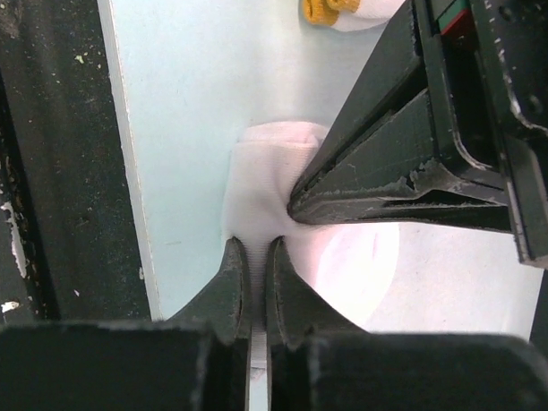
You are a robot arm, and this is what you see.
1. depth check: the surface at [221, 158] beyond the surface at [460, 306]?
No.
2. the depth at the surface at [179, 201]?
14.9 cm.
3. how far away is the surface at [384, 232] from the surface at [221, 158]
9.6 cm.
